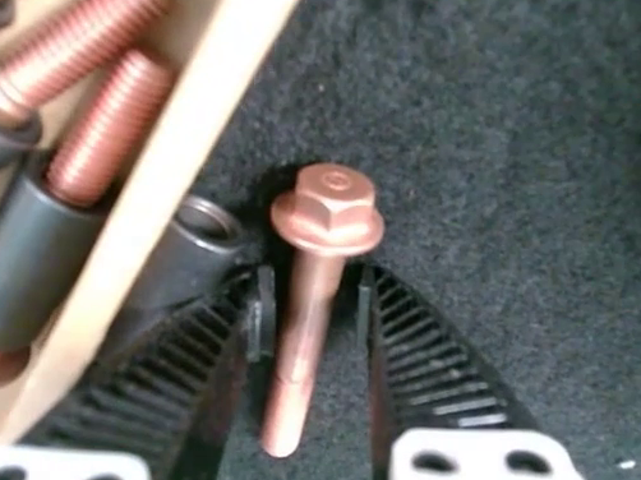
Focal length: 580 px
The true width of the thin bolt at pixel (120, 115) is 1.1 cm.
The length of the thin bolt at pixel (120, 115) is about 3.3 cm.
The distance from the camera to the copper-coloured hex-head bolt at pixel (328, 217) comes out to 11.5 cm.
